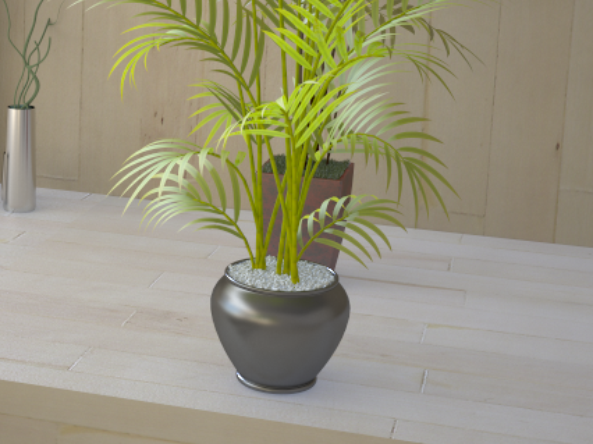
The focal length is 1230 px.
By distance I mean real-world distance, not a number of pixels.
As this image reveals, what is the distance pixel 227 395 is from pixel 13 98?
1634 millimetres

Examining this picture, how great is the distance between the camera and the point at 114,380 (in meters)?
2.31

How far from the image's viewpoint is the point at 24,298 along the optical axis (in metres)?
2.71

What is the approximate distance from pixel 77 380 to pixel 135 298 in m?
0.47

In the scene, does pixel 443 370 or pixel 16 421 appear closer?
pixel 16 421

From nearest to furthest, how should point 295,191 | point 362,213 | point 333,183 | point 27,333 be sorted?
point 295,191 → point 362,213 → point 27,333 → point 333,183

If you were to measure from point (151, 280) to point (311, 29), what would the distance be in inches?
38.4

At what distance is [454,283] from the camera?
3013 mm

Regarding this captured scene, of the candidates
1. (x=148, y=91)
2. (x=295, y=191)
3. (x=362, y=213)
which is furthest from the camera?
(x=148, y=91)

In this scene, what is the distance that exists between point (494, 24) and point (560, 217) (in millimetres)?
547

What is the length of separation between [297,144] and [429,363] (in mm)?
608

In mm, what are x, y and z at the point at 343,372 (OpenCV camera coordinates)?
(87, 284, 2431)

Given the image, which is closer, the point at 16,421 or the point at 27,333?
the point at 16,421

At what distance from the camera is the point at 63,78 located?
11.6 ft

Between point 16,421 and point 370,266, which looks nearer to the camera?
point 16,421

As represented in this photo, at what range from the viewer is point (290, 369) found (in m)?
2.26

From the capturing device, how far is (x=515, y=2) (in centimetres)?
326

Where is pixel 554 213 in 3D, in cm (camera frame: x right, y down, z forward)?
(69, -3, 339)

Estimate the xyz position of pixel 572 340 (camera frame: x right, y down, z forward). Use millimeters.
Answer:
(574, 241, 2689)

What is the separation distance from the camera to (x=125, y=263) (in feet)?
9.81

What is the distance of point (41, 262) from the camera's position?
9.71ft

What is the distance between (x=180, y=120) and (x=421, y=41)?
2.36 ft

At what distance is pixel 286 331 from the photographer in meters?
2.20
